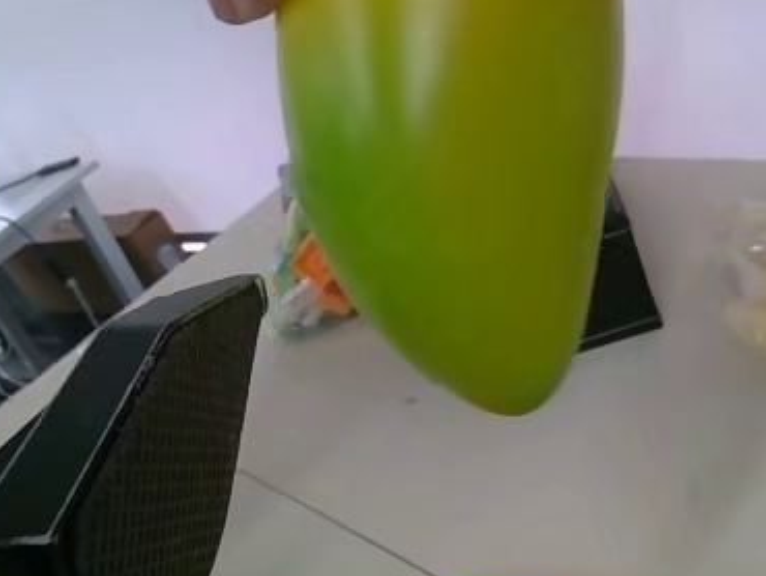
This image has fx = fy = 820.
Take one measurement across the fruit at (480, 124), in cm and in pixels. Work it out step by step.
True size ≈ 4.8 cm
Edge pixels: (285, 123), (617, 125)
Apparent size = sqrt((617 - 285)^2 + (125 - 123)^2) = 332 px
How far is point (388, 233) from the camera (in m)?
0.11
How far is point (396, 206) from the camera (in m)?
0.11
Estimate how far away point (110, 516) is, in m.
0.06
